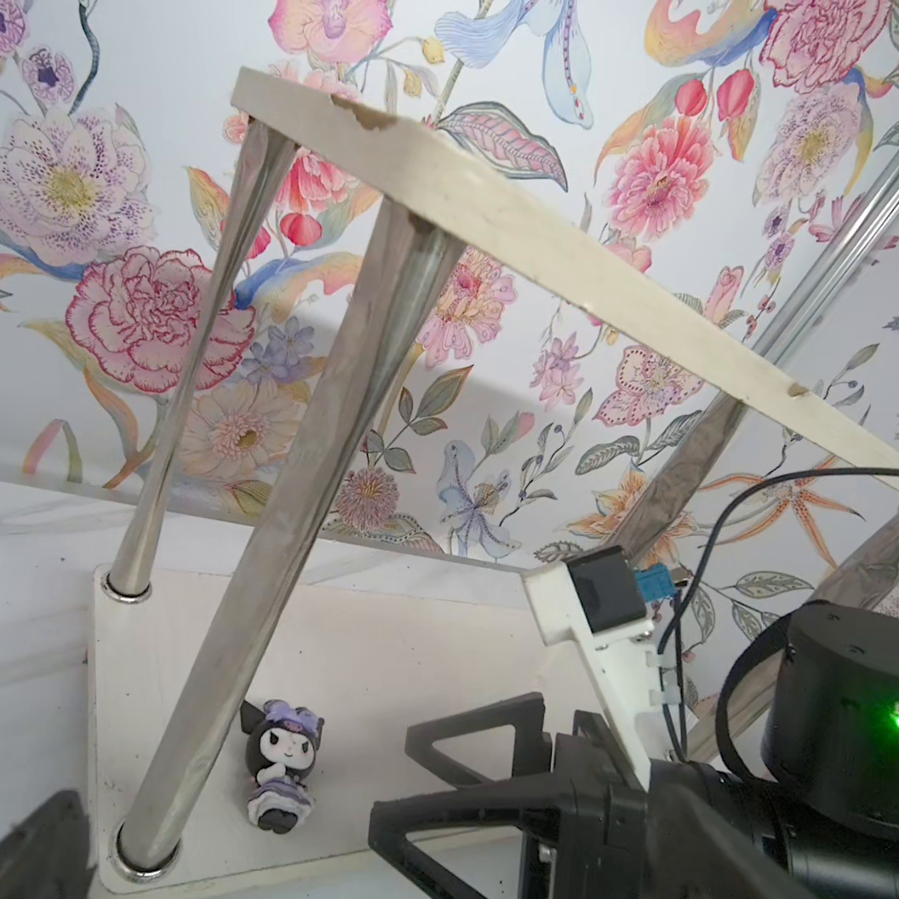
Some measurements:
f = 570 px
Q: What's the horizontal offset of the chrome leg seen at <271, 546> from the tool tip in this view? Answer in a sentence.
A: Measured left/right from the fingertips, the chrome leg seen at <271, 546> sits 0.030 meters left.
